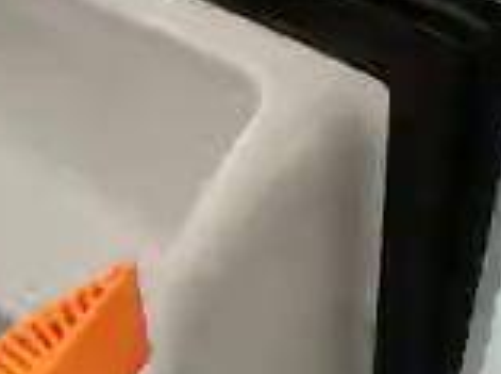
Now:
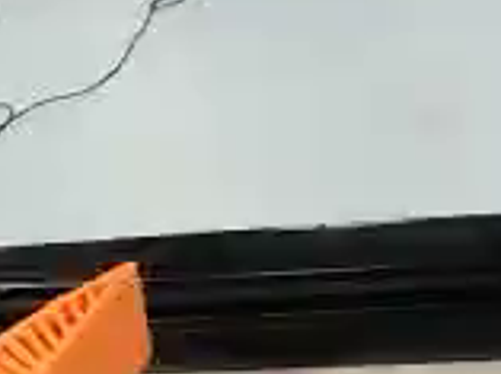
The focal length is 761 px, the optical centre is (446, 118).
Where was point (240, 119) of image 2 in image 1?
out of view
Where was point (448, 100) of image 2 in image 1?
out of view
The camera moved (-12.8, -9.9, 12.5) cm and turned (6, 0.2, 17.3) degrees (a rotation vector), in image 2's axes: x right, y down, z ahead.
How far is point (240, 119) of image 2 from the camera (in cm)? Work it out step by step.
Same point in image 1: out of view, so can't triangulate
Depth by eye ≈ 190.7 cm
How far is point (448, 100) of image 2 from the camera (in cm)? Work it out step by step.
Same point in image 1: out of view, so can't triangulate
Depth by eye ≈ 184.6 cm
